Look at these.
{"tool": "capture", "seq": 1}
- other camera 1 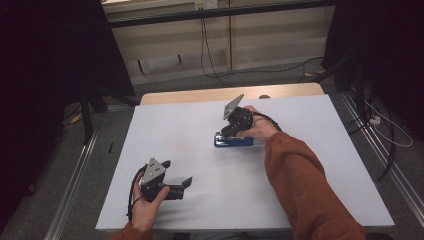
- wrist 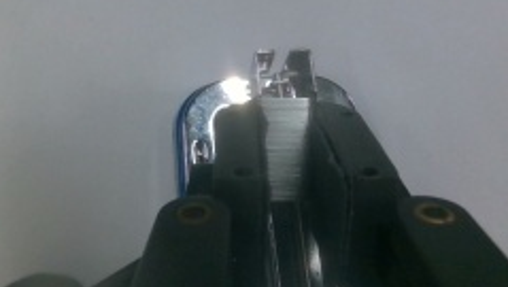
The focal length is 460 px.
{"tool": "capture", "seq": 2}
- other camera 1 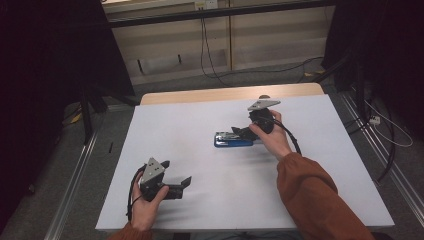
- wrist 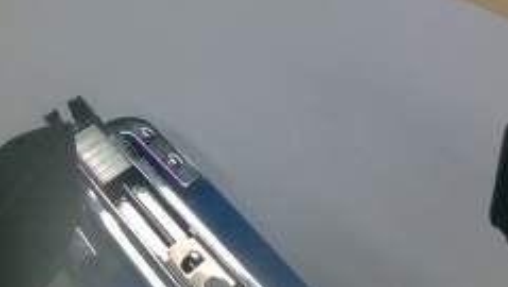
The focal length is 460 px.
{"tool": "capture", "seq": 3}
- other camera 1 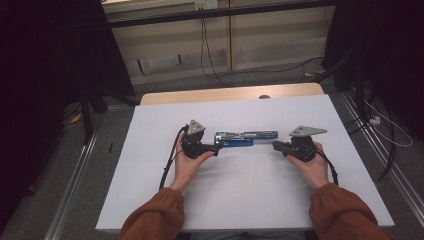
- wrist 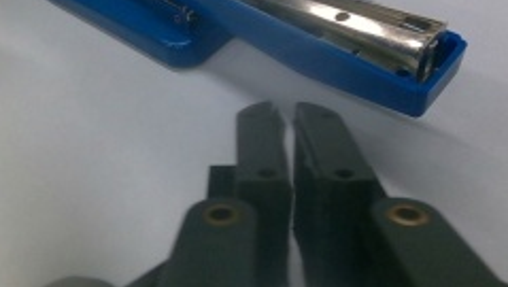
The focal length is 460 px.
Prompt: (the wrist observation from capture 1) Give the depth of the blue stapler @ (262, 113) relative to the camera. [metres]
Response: 0.093

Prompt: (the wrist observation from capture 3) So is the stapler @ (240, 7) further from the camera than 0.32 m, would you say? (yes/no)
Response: No

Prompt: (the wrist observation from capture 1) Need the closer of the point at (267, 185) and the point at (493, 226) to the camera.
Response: point at (267, 185)

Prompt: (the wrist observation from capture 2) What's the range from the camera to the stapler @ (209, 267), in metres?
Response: 0.131

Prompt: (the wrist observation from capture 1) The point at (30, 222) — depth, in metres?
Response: 0.136

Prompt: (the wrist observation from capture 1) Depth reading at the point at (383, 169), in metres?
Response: 0.076

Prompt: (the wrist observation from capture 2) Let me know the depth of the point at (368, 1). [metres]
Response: 0.248

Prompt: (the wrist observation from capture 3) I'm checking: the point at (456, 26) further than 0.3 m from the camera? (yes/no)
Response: No

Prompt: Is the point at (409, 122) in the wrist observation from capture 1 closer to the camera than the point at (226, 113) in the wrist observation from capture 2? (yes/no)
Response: Yes

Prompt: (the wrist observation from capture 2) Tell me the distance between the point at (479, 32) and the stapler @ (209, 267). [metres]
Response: 0.184

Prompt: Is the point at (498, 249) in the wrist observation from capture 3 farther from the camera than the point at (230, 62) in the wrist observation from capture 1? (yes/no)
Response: No

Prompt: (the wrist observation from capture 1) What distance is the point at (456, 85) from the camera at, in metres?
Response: 0.163

